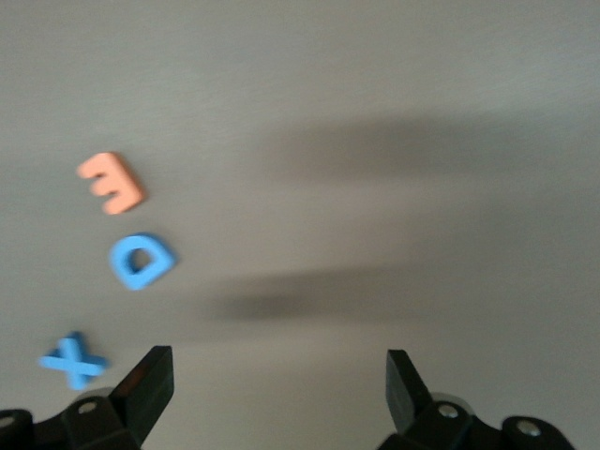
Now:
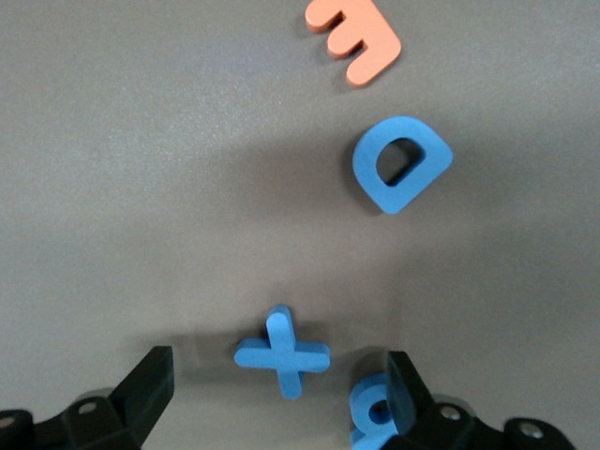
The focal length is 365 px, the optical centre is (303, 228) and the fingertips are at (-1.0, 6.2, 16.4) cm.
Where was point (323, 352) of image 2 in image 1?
[101, 364]
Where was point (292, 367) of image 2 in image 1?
[78, 371]
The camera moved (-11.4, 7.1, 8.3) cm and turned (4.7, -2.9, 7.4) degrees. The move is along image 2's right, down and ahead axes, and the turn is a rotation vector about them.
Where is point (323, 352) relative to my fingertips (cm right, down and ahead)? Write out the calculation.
Match in image 1: (101, 364)
Lens distortion: small
With the camera's turn undone = (101, 364) rotated by (-4.7, 2.9, -7.4) degrees = (139, 420)
Parallax in x = 139 − 323 = -184 px
Pixels from centre = 139 − 303 = -164 px
Depth = (focal length × move right − pixels from centre × move ahead) / parallax = (365 × (-11.4) − (-164) × 8.3) / (-184) = (-4161 − (-1361.2)) / (-184) = -2799.8 / (-184) = 15.2 cm
Right of the camera = (x − centre x) × depth / focal length = (323 − 303) × 15.2 / 365 = 0.8 cm
Down from the camera = (y − centre y) × depth / focal length = (352 − 228) × 15.2 / 365 = 5.2 cm
From the fingertips = (right, down, depth) − fingertips = (0.8, 5.2, 15.2) − (-1.0, 6.2, 16.4) = (1.8, -1.0, -1.2) cm
Is that point where the fingertips would close? maybe
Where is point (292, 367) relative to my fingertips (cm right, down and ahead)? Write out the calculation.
Match in image 1: (78, 371)
Lens distortion: small
With the camera's turn undone = (78, 371) rotated by (-4.7, 2.9, -7.4) degrees = (117, 429)
Parallax in x = 117 − 292 = -175 px
Pixels from centre = 117 − 303 = -186 px
Depth = (focal length × move right − pixels from centre × move ahead) / parallax = (365 × (-11.4) − (-186) × 8.3) / (-175) = (-4161 − (-1543.8)) / (-175) = -2617.2 / (-175) = 15.0 cm
Right of the camera = (x − centre x) × depth / focal length = (292 − 303) × 15.0 / 365 = -0.5 cm
Down from the camera = (y − centre y) × depth / focal length = (367 − 228) × 15.0 / 365 = 5.7 cm
From the fingertips = (right, down, depth) − fingertips = (-0.5, 5.7, 15.0) − (-1.0, 6.2, 16.4) = (0.5, -0.5, -1.4) cm
Is that point where the fingertips would close? yes
